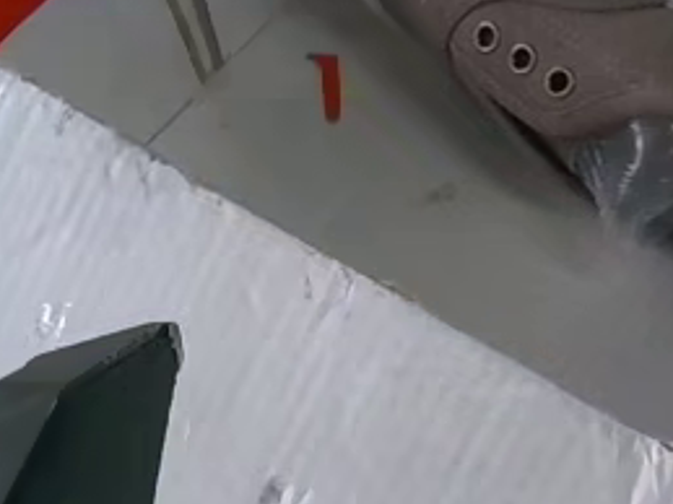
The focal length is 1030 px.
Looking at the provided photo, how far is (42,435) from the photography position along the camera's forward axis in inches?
2.97

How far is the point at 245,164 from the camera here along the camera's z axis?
320mm

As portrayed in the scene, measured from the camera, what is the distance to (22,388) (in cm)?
8.2

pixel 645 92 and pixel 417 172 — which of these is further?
pixel 417 172

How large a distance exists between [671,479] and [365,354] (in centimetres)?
6.0

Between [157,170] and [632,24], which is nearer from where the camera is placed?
[157,170]

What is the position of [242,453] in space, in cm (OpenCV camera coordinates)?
(-1.8, 3.9, 19.7)

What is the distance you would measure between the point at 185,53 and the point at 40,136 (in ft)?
0.305

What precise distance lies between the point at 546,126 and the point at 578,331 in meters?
0.059

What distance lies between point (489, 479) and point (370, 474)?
2.3 centimetres

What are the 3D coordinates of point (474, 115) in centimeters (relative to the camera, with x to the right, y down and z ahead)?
(4.3, -4.2, 32.1)

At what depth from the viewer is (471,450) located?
180 mm

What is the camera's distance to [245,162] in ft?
1.050

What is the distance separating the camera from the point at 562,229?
0.971ft

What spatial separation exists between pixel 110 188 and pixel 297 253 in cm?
4.7

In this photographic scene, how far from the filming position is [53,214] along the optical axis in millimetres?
228

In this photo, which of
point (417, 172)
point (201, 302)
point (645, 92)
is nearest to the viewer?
point (201, 302)

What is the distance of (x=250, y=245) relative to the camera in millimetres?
205

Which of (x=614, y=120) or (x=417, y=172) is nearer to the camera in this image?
(x=614, y=120)

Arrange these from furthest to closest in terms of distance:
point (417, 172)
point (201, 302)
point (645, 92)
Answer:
1. point (417, 172)
2. point (645, 92)
3. point (201, 302)

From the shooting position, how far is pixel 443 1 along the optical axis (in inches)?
10.81

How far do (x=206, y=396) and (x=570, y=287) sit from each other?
12.5 centimetres

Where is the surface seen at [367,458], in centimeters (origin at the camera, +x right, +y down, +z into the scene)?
(0.6, 3.8, 18.7)
